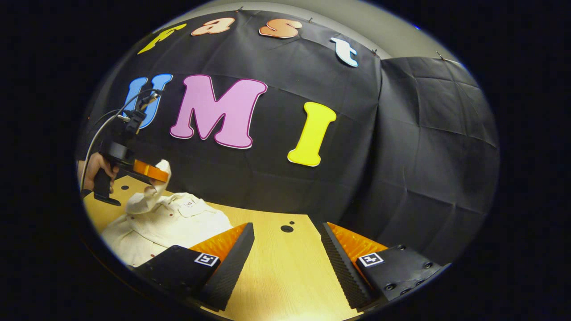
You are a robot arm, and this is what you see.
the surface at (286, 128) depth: 562 mm
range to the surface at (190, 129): 459 mm
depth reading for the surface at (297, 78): 510 mm
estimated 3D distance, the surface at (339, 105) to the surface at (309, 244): 690 mm
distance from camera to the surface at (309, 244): 458 mm
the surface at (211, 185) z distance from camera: 569 mm
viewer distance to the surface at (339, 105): 596 mm
